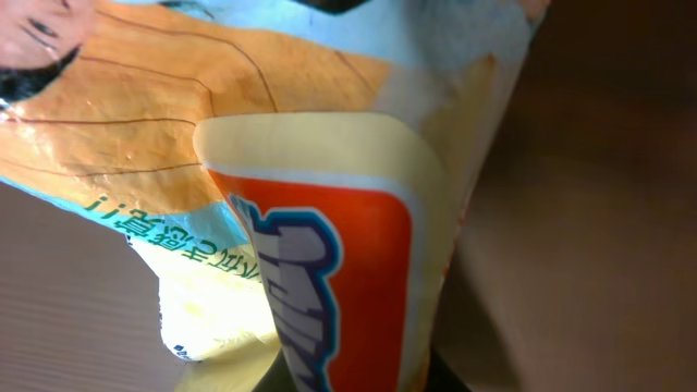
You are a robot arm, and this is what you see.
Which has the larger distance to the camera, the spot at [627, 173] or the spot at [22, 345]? The spot at [22, 345]
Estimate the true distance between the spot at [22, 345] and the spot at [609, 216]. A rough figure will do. 23 cm
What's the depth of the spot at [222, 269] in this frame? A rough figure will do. 12 cm
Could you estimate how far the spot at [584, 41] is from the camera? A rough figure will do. 10 cm
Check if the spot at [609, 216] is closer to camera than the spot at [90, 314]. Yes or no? Yes
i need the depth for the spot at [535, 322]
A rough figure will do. 13 cm
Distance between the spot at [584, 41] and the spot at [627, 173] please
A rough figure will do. 4 cm
